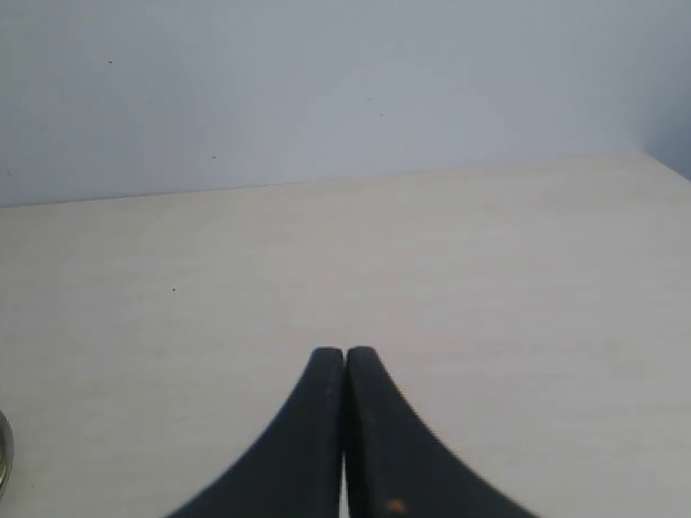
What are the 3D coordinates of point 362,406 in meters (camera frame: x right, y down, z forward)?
(0.003, 0.024, 0.091)

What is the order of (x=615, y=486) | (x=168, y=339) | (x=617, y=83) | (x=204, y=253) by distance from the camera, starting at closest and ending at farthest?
(x=615, y=486) < (x=168, y=339) < (x=204, y=253) < (x=617, y=83)

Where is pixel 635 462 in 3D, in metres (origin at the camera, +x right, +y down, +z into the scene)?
(0.162, 0.113, 0.316)

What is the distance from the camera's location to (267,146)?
2.123 feet

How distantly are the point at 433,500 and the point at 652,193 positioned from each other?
2.039 feet

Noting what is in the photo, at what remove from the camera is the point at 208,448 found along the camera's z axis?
0.346 m

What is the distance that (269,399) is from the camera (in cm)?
37.5

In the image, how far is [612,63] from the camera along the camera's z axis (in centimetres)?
62.0

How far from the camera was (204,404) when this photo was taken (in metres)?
0.376

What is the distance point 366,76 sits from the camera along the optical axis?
603 millimetres

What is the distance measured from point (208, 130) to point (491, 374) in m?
0.425

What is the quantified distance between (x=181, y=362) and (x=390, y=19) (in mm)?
400

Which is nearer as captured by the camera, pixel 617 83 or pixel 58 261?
pixel 58 261

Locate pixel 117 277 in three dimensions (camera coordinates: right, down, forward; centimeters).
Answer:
(-21.3, 1.7, 51.8)

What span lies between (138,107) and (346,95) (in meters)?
0.232

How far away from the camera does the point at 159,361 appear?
41.5cm

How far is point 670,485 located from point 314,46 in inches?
19.32

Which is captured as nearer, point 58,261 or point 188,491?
point 188,491

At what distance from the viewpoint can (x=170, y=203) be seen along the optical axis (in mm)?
649

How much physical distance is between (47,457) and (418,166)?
0.489 meters

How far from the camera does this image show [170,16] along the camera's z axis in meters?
0.554

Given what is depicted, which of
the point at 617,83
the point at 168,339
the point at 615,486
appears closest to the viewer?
the point at 615,486

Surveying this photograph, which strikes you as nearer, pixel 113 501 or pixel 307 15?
pixel 113 501
